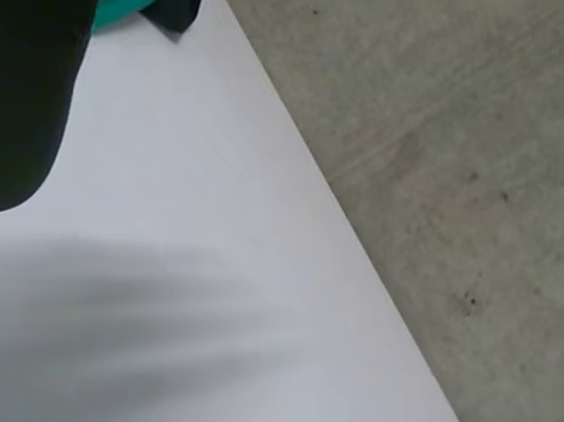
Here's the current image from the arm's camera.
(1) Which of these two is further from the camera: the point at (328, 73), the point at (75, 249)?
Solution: the point at (328, 73)
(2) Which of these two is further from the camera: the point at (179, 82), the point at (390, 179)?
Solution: the point at (390, 179)
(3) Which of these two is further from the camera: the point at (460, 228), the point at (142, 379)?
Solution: the point at (460, 228)
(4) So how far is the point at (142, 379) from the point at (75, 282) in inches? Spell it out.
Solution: two inches
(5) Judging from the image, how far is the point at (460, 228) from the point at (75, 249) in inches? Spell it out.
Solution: eighteen inches
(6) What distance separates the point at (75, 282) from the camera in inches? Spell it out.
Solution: ten inches
